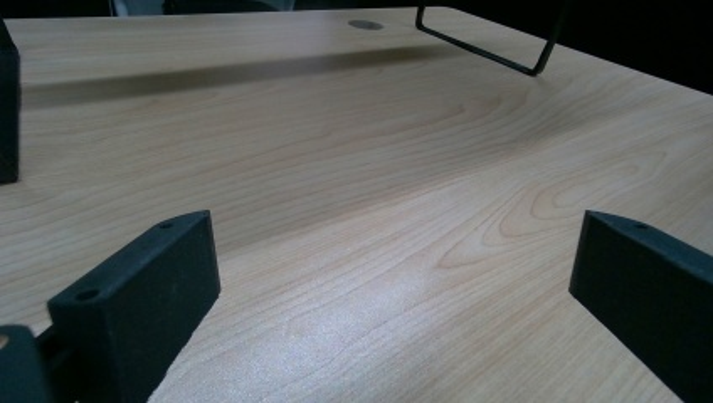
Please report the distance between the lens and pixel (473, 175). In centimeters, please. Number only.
20.0
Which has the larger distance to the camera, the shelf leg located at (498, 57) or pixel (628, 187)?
shelf leg located at (498, 57)
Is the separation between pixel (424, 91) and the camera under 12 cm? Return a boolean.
false
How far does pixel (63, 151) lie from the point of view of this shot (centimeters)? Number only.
18.2
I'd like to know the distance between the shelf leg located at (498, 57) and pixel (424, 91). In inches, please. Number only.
5.8
